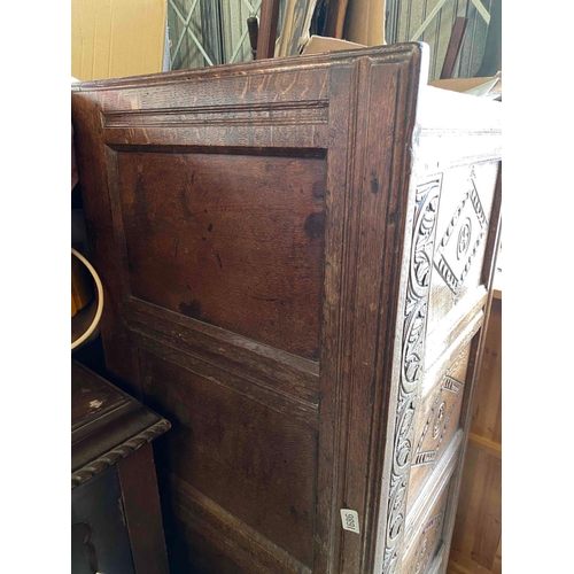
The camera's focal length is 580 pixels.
Whats the length of the wooden panel @ (238, 454)
Answer in a sentence.
It's about 0.51 metres long.
The diamond carved motif @ (462, 240) — how long is it? Answer in a sentence.
I'd guess 0.25 metres.
How much distance lies between the diamond carved motif @ (462, 240) and the wooden panel @ (238, 454), point to point? Tell me briefly.
Close to 0.67 metres.
